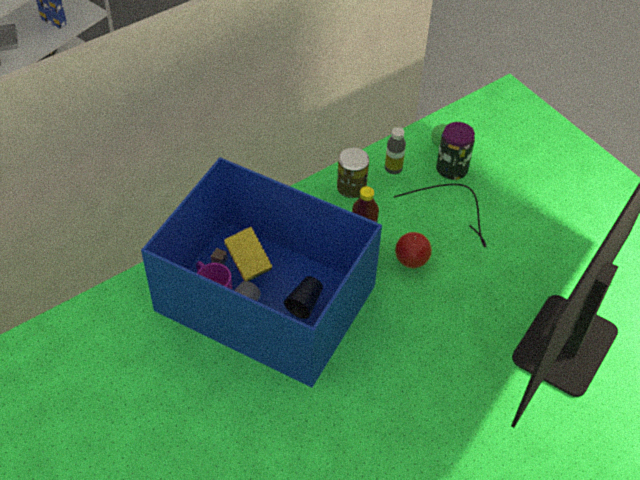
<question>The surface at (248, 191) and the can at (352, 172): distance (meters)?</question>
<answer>0.27 m</answer>
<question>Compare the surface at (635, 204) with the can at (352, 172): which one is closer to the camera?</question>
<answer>the surface at (635, 204)</answer>
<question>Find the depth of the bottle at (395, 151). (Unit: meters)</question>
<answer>2.22 m</answer>
